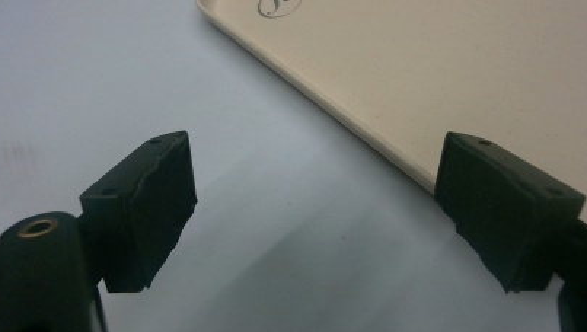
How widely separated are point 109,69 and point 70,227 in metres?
0.17

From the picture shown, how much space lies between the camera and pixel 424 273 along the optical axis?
0.363 feet

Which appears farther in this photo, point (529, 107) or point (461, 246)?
point (529, 107)

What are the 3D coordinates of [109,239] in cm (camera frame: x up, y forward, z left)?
(-1.6, 6.9, 4.0)

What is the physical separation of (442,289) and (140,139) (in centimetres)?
15.5

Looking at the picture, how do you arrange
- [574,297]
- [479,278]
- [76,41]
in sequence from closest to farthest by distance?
[574,297] < [479,278] < [76,41]

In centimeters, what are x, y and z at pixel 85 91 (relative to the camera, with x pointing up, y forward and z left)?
(4.7, 19.6, 13.0)

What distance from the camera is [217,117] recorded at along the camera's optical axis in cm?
16.7

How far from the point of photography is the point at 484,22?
0.544 ft

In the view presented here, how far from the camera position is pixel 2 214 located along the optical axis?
155mm

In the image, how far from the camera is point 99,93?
0.19 meters

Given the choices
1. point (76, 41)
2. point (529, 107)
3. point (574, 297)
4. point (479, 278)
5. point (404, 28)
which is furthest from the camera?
point (76, 41)

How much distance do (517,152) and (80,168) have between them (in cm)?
20.3

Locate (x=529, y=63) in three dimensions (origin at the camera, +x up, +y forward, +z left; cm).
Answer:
(4.9, 14.7, -11.2)

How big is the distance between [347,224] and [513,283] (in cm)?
6.0

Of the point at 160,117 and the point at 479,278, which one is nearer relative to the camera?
the point at 479,278

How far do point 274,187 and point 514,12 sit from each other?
0.16 m

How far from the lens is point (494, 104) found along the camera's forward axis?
0.454 feet

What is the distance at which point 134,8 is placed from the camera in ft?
0.79

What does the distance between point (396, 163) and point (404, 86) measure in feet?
0.15

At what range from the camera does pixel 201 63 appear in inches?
7.61

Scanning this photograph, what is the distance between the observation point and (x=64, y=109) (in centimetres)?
19.0
